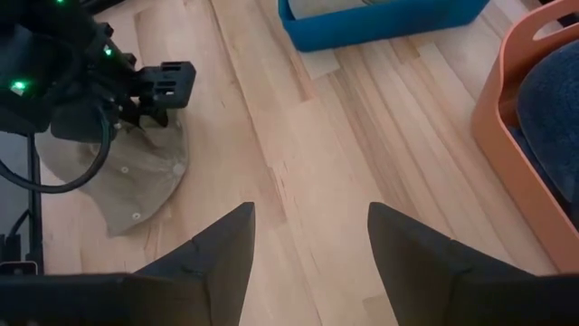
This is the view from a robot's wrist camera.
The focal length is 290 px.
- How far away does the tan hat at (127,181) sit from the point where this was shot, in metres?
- 0.368 m
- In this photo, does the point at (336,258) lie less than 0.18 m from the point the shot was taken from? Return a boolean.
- false
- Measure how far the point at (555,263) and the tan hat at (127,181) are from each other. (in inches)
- 18.6 in
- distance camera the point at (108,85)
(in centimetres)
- 29.0 cm
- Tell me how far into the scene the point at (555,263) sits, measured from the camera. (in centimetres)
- 27.8 cm
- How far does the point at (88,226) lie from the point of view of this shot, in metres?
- 0.396 m
